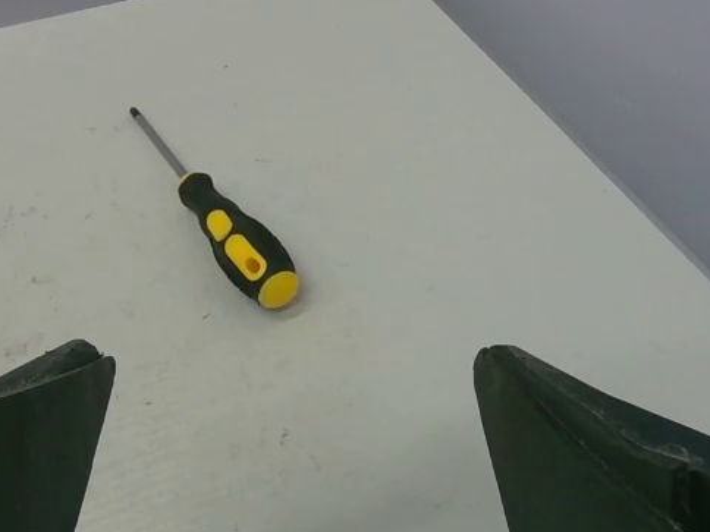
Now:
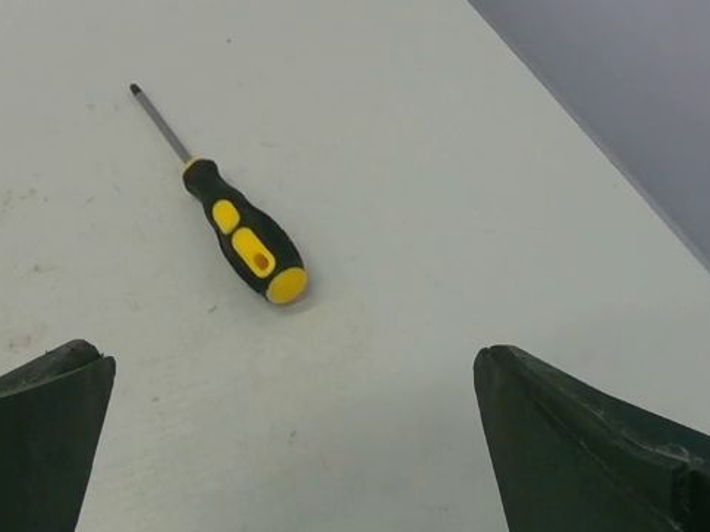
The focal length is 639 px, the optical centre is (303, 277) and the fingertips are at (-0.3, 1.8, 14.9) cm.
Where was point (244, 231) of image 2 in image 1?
[236, 237]
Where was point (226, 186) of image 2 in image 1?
[220, 197]
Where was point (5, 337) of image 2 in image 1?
[1, 346]
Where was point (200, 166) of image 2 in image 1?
[194, 179]
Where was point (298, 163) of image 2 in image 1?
[292, 176]
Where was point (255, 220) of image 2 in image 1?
[248, 227]
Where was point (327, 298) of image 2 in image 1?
[320, 302]
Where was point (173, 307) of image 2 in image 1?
[167, 314]
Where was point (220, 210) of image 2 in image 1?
[214, 219]
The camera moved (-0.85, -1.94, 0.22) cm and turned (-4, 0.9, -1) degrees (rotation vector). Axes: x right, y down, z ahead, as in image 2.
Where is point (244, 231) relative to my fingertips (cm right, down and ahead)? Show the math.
In image 1: (236, 237)
Lens distortion: small
Corrected for the turn = (236, 237) rotated by (4, -0.9, 1) degrees = (226, 191)
Disparity in y = 191 - 231 = -40 px
Pixels from centre = 191 - 277 = -86 px
Depth = (focal length * move down - pixels from centre * move ahead) / disparity = (639 * (-1.94) - (-86) * 0.22) / (-40) = (-1239.66 - (-18.92)) / (-40) = -1220.74 / (-40) = 30.5 cm
Right of the camera = (x - centre x) * depth / focal length = (244 - 303) * 30.5 / 639 = -2.8 cm
Down from the camera = (y - centre y) * depth / focal length = (231 - 277) * 30.5 / 639 = -2.2 cm
From the fingertips = (right, down, depth) - fingertips = (-2.8, -2.2, 30.5) - (-0.3, 1.8, 14.9) = (-2.5, -4.0, 15.6) cm
Between the fingers? no
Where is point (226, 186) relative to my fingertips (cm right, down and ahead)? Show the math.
In image 1: (220, 197)
Lens distortion: small
Corrected for the turn = (220, 197) rotated by (4, -0.9, 1) degrees = (211, 149)
Disparity in y = 149 - 186 = -37 px
Pixels from centre = 149 - 277 = -128 px
Depth = (focal length * move down - pixels from centre * move ahead) / disparity = (639 * (-1.94) - (-128) * 0.22) / (-37) = (-1239.66 - (-28.16)) / (-37) = -1211.5 / (-37) = 32.7 cm
Right of the camera = (x - centre x) * depth / focal length = (226 - 303) * 32.7 / 639 = -3.9 cm
Down from the camera = (y - centre y) * depth / focal length = (186 - 277) * 32.7 / 639 = -4.7 cm
From the fingertips = (right, down, depth) - fingertips = (-3.9, -4.7, 32.7) - (-0.3, 1.8, 14.9) = (-3.6, -6.5, 17.8) cm
Between the fingers? no
